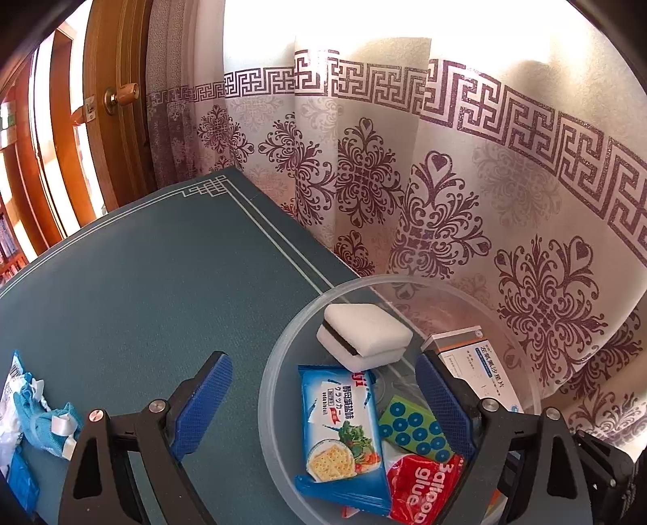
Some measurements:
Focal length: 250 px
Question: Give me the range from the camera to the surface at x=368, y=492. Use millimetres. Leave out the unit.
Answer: 99

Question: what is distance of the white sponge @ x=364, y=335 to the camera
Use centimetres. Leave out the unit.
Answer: 15.2

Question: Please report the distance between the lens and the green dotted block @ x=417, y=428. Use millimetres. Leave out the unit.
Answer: 133

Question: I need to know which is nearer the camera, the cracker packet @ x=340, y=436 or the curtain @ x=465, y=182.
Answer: cracker packet

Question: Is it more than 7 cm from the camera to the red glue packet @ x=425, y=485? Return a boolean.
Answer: True

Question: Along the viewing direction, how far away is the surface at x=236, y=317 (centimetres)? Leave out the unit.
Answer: 21.0

